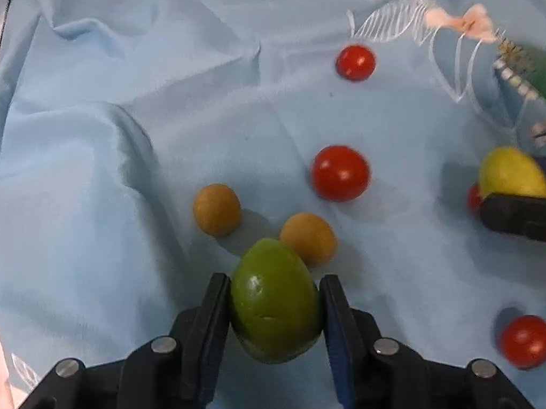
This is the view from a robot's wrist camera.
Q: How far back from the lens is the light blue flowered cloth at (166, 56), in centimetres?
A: 20.6 centimetres
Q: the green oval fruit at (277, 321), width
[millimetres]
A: 30 millimetres
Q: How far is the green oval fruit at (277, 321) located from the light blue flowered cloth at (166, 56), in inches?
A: 7.7 inches
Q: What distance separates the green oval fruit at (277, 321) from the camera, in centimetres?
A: 9.6 centimetres
